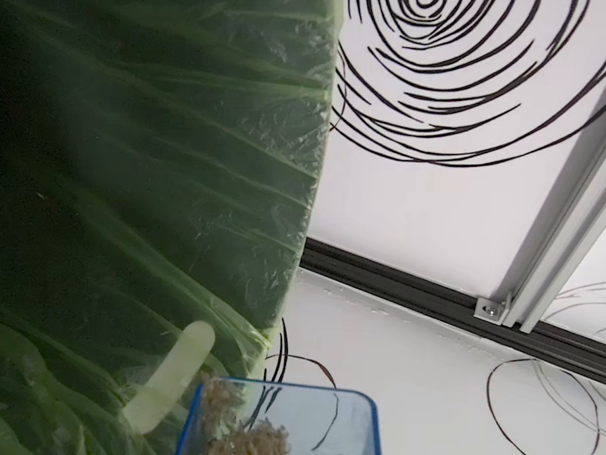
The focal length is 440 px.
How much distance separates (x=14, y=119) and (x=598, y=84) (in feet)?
1.343

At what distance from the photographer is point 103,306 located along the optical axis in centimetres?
21.1

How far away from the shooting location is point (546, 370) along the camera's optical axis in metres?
0.530

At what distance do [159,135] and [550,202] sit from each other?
0.381 m

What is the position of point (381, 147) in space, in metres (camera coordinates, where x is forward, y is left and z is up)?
(0.490, -0.079, 0.075)

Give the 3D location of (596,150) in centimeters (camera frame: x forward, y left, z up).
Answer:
(40.1, -24.1, 5.6)

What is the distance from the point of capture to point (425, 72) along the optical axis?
16.72 inches

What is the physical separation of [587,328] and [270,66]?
0.495 metres

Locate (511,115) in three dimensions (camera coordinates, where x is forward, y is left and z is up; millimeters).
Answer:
(416, -178, 87)

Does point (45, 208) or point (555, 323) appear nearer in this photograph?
point (45, 208)

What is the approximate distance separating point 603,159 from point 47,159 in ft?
1.318

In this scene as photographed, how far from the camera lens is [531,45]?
0.379m

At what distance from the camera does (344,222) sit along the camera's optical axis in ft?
1.887

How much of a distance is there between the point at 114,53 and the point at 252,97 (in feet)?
0.224

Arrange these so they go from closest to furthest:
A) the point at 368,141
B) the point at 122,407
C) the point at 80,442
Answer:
the point at 80,442
the point at 122,407
the point at 368,141

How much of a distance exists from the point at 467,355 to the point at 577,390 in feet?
0.396

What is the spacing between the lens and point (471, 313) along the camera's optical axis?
1.808 feet

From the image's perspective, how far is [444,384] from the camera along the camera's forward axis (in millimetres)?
512

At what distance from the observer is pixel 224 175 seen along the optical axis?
0.717 ft

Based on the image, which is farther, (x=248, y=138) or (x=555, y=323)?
(x=555, y=323)

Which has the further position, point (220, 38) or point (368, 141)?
point (368, 141)

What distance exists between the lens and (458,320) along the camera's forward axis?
556 mm

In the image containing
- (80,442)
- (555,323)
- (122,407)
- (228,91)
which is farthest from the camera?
(555,323)
